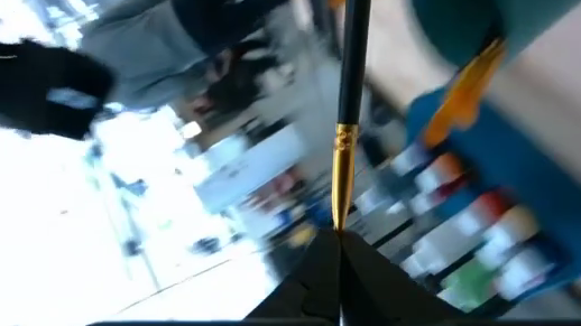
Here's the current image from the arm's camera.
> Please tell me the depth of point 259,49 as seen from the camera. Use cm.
425 cm.
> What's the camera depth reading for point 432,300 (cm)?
6 cm.
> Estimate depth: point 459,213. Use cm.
49 cm.
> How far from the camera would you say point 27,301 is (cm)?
294 cm.
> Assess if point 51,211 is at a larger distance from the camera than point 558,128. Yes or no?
Yes.
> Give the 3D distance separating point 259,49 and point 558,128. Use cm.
415 cm.
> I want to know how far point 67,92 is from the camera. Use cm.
26 cm.
